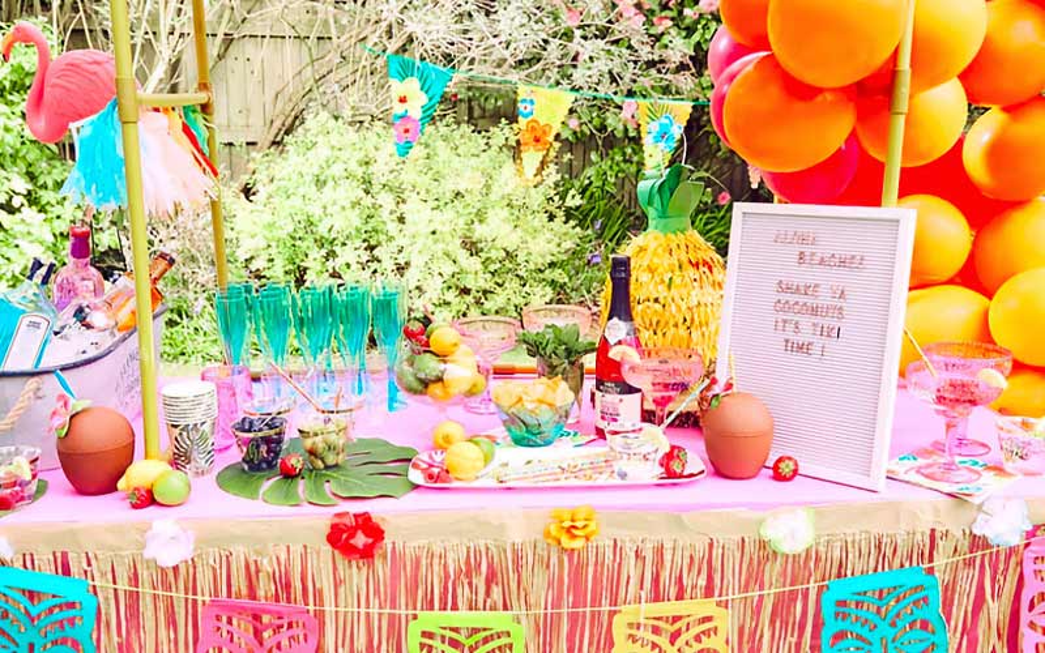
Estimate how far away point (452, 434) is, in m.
1.255
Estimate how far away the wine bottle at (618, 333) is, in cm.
129.6
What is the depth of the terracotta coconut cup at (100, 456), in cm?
111.6
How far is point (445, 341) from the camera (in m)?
1.360
